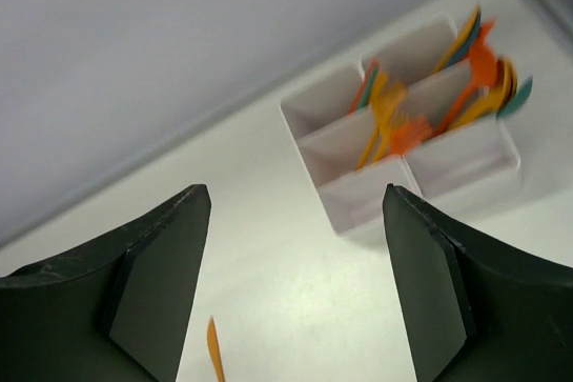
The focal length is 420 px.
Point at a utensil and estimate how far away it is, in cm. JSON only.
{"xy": [515, 103], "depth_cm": 33.2}
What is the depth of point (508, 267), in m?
0.072
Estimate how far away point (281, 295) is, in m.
0.505
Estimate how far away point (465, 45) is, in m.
0.370
